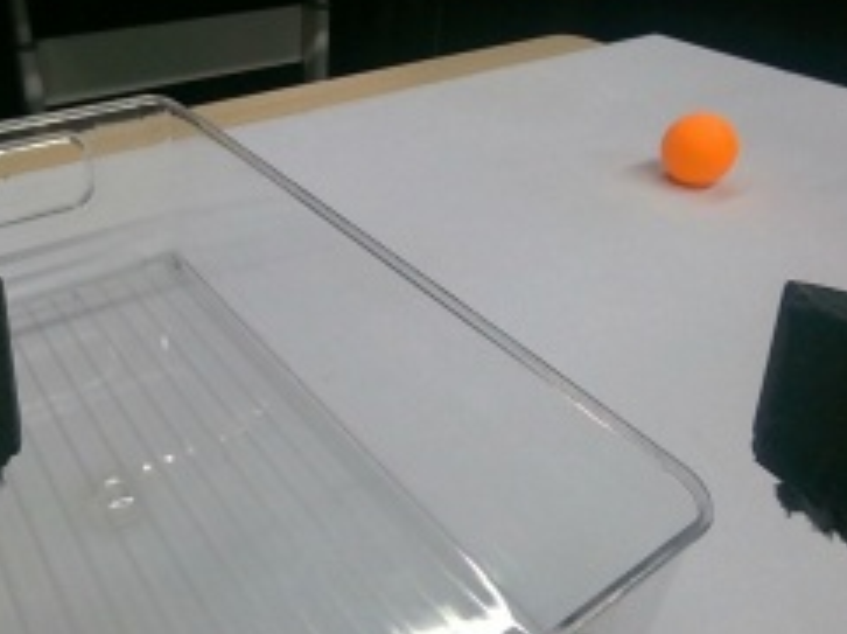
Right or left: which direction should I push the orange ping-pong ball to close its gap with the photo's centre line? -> left
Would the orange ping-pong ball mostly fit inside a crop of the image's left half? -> no
